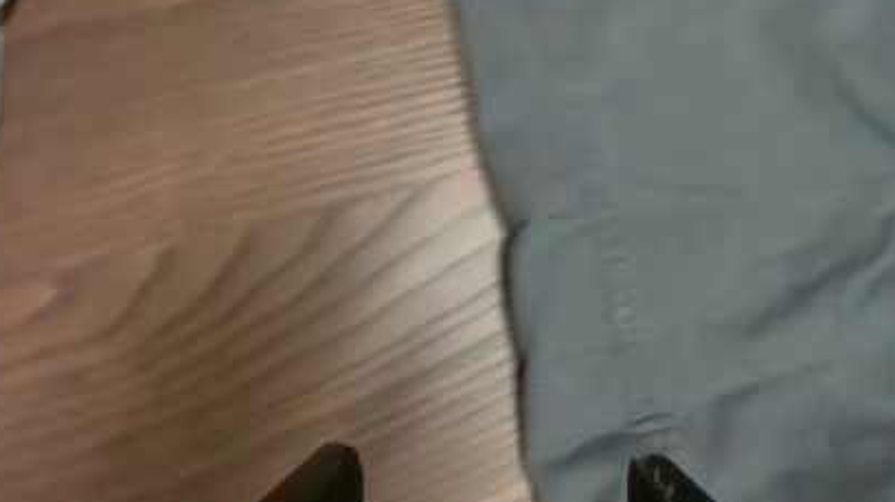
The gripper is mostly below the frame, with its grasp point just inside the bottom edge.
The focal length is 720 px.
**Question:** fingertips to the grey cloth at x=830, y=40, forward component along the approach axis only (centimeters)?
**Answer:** I'd say 24.1 cm.

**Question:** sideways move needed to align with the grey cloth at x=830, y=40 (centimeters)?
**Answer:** About 14.3 cm to the right, I think.

